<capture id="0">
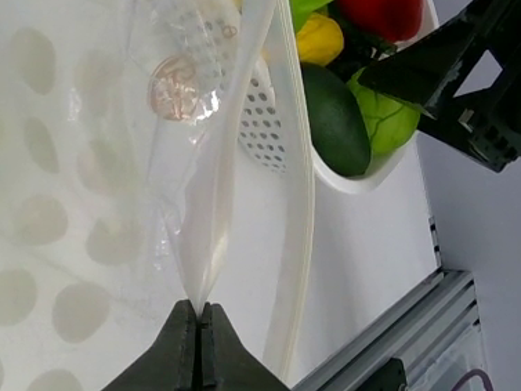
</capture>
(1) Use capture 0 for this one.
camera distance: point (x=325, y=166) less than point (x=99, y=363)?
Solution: No.
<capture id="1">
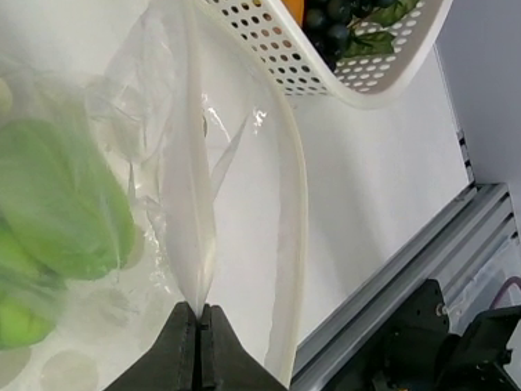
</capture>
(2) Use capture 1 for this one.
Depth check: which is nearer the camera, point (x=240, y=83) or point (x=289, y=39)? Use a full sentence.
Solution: Out of point (x=240, y=83) and point (x=289, y=39), closest to the camera is point (x=289, y=39).
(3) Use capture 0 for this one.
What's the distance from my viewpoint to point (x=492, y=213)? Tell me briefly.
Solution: From the lens, point (x=492, y=213) is about 713 mm away.
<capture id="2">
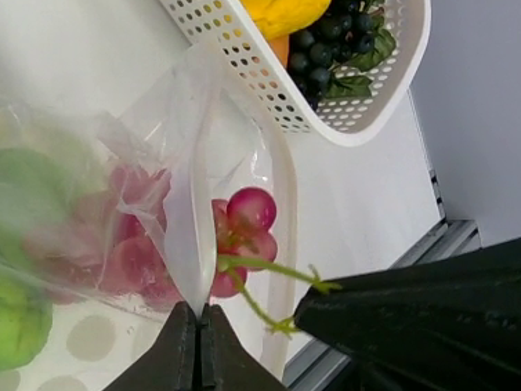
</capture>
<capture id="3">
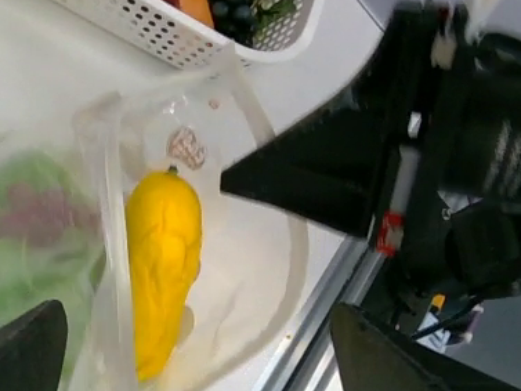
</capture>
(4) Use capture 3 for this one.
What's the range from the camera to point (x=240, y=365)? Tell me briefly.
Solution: Looking through the camera, point (x=240, y=365) is about 451 mm away.
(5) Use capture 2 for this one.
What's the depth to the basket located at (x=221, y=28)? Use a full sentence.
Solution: Along the camera's viewing axis, the basket located at (x=221, y=28) is 390 mm out.
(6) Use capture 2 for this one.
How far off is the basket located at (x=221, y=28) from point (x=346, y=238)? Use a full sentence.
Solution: Taking depth into account, point (x=346, y=238) and the basket located at (x=221, y=28) are 270 mm apart.
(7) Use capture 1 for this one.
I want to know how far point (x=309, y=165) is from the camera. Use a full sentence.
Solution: As far as I can tell, point (x=309, y=165) is 493 mm from the camera.
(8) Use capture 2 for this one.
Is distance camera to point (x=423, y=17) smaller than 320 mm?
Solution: No.
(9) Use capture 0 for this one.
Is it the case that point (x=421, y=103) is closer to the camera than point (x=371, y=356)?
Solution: Yes.
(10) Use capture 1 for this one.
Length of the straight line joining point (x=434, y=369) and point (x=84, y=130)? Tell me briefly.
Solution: Straight-line distance, point (x=434, y=369) to point (x=84, y=130): 373 mm.
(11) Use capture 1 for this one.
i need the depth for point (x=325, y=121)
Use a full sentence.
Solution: Seen from the camera, point (x=325, y=121) lies at a depth of 510 mm.
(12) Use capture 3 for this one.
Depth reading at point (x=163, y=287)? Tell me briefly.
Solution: The camera is separated from point (x=163, y=287) by 287 mm.
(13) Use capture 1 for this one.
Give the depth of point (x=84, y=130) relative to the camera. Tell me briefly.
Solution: Looking through the camera, point (x=84, y=130) is about 332 mm away.
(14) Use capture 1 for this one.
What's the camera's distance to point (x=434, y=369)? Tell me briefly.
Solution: Point (x=434, y=369) appears at a camera distance of 495 mm.
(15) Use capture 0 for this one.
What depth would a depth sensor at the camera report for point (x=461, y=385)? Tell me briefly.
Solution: The depth at point (x=461, y=385) is 724 mm.
